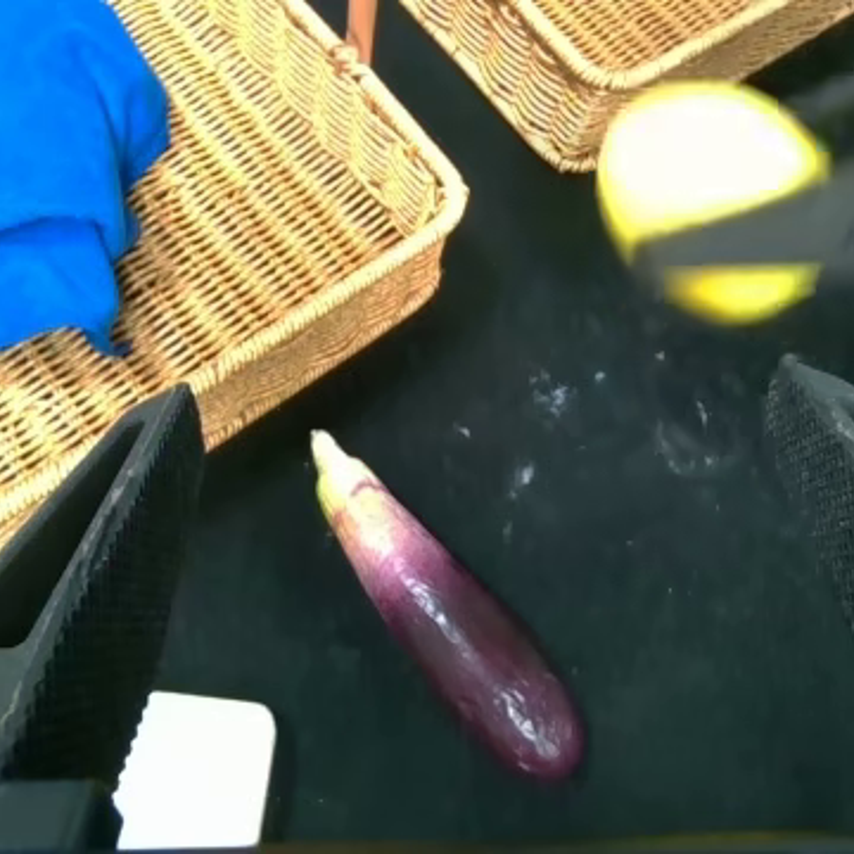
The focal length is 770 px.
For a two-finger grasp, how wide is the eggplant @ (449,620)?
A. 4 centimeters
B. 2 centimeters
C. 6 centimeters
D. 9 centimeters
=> A.
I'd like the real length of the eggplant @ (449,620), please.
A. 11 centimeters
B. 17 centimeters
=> B.
